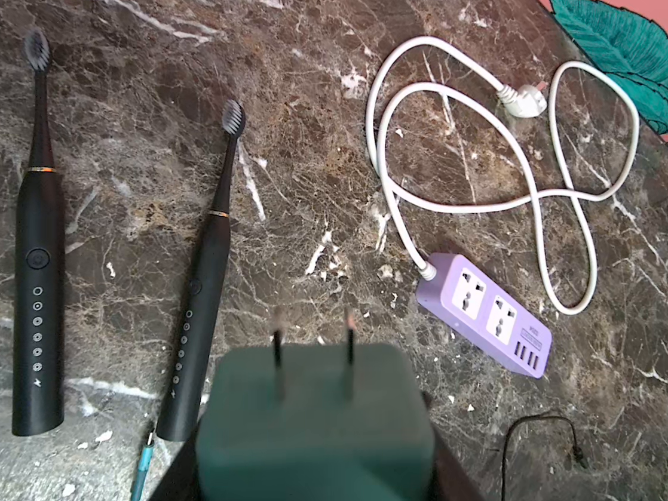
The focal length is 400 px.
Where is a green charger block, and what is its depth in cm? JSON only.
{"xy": [314, 443], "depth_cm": 6.6}
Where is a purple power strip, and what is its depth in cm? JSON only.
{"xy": [465, 299], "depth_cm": 36.2}
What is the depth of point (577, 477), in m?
0.466
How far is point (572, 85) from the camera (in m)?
0.523
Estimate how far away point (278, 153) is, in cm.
32.0
